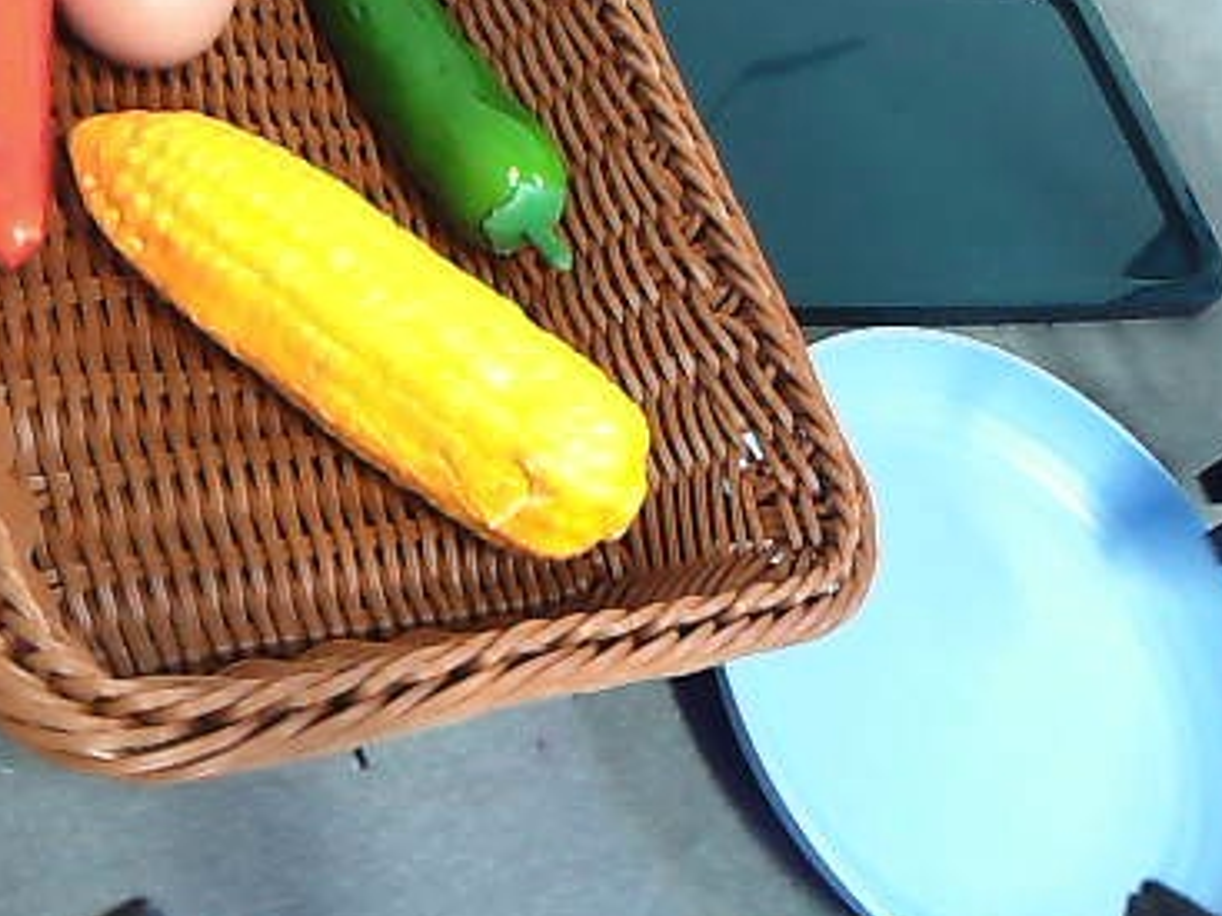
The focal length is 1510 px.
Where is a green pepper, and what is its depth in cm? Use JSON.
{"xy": [411, 51], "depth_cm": 37.5}
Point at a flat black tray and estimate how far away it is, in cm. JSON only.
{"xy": [930, 118], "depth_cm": 54.2}
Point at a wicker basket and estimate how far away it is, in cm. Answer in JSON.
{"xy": [61, 664], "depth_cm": 23.5}
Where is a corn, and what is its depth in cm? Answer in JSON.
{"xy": [364, 331], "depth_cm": 30.7}
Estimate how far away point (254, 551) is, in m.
0.320
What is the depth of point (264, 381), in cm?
34.0
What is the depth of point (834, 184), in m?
0.497
